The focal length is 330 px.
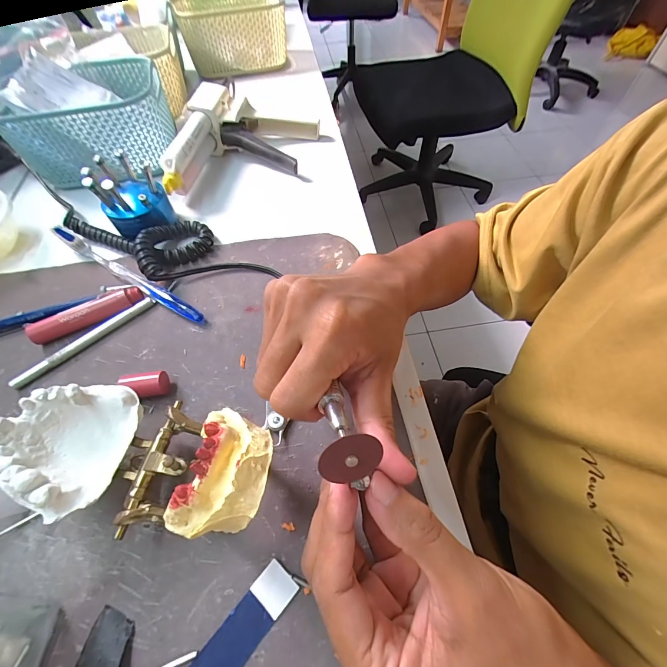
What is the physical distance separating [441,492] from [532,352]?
16.5 centimetres

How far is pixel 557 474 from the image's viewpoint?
0.806 feet

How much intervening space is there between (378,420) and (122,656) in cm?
17.8

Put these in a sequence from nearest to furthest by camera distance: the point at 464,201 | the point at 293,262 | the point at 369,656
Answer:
1. the point at 369,656
2. the point at 293,262
3. the point at 464,201

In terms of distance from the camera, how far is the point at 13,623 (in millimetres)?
174

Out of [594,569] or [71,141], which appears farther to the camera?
[71,141]

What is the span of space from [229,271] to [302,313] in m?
0.178

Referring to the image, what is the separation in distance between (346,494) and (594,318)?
0.227 m

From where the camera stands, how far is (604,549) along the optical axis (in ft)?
0.652

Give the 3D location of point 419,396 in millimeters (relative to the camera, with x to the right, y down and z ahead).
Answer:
(64, 47, 246)

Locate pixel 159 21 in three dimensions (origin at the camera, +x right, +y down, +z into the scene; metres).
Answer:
(-0.231, -0.414, 0.440)

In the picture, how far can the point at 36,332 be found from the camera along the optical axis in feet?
0.870

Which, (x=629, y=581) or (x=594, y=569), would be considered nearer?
(x=629, y=581)

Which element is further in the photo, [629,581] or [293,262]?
[293,262]

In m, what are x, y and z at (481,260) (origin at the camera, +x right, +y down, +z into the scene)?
(0.150, -0.075, 0.338)

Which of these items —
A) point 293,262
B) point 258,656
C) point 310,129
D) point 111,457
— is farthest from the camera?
point 310,129

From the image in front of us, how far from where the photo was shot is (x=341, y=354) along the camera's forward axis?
153 millimetres

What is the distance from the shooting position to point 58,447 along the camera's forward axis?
192 mm

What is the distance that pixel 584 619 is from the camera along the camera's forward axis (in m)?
0.219

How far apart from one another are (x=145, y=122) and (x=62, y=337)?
23.8 centimetres

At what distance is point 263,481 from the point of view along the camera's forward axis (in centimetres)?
15.2

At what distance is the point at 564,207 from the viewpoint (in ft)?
0.855

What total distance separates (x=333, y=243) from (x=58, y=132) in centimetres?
29.9
